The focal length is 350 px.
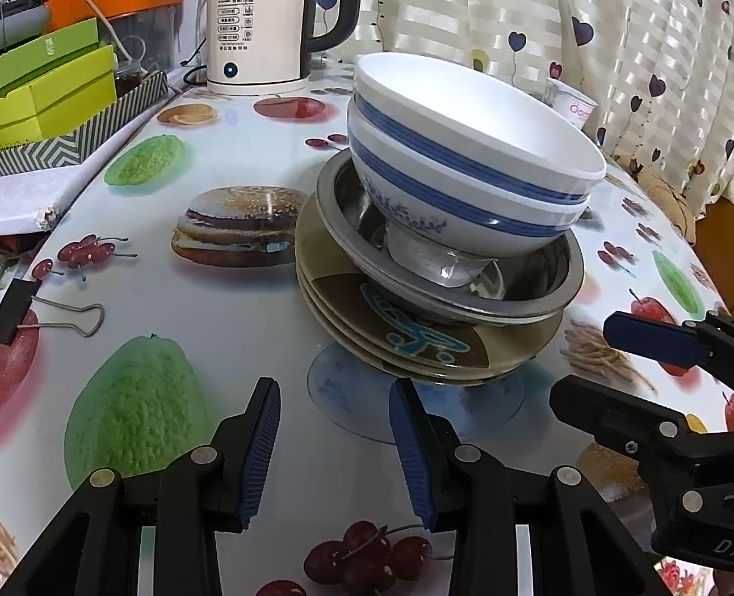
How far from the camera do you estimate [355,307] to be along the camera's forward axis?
13.9 cm

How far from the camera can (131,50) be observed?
1.090 feet

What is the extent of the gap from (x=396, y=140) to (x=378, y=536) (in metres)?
0.141

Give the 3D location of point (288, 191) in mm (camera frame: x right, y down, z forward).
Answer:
(-55, -76, 238)

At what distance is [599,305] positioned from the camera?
0.726 feet

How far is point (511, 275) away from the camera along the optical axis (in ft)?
0.576

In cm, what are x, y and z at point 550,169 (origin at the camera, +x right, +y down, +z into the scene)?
(5.5, -3.8, 8.8)

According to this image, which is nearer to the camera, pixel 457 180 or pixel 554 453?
pixel 457 180

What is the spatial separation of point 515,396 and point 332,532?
0.358 feet

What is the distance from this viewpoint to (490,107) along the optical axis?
0.510 feet

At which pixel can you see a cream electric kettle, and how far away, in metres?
(260, 16), 0.295 metres

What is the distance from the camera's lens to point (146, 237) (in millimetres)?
189

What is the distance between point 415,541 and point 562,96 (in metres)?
0.676

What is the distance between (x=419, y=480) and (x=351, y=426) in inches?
2.62

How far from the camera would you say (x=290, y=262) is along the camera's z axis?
194 mm

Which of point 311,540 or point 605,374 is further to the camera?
point 605,374

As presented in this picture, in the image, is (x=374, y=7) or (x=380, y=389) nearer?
(x=380, y=389)

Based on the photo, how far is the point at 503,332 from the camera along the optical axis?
14.8 centimetres

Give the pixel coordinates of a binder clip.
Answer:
(16, 311)
